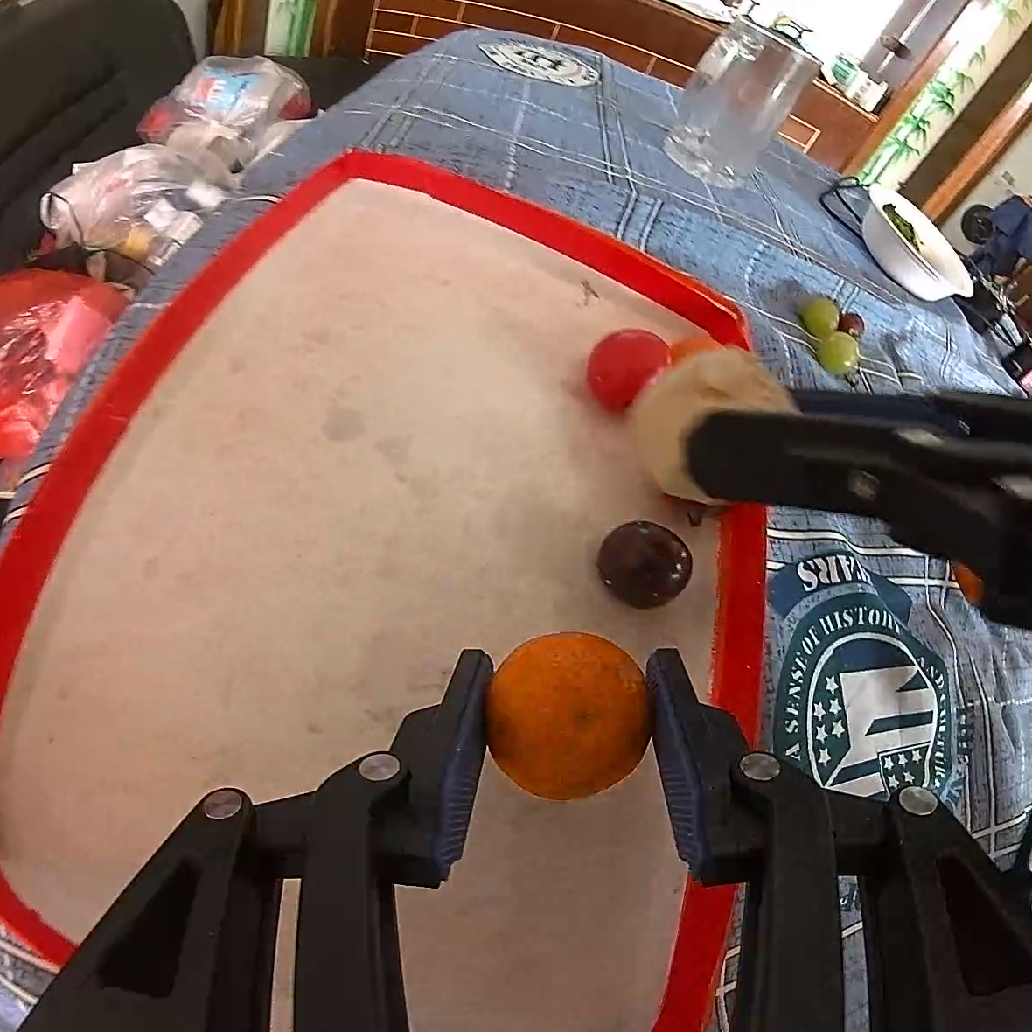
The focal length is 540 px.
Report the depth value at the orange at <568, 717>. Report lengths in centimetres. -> 9.7 cm
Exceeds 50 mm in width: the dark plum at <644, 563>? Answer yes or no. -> No
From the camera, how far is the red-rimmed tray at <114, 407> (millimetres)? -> 110 mm
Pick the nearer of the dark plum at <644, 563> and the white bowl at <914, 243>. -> The dark plum
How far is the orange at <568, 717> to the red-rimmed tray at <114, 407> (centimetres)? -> 14.8 cm
